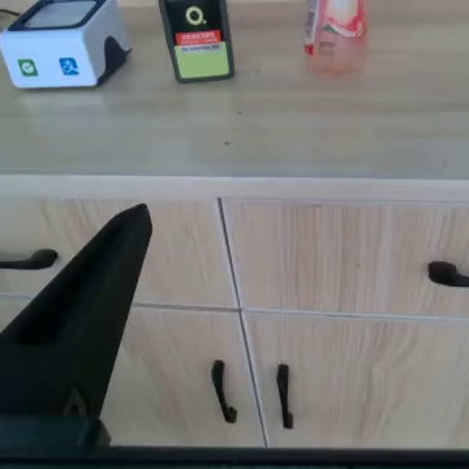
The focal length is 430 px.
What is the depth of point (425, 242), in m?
0.335
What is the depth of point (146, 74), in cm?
47.2
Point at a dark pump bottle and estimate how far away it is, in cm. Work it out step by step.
Location: (194, 54)
Edge pixels: (167, 43), (229, 34)
Apparent size = √((229 − 167)² + (43 − 34)²) = 63 px
Actual size ≈ 6.2 cm
Depth = focal length × actual size ÷ apparent size = 430 × 6.2 ÷ 63 = 42.3 cm
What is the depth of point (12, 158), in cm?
36.3
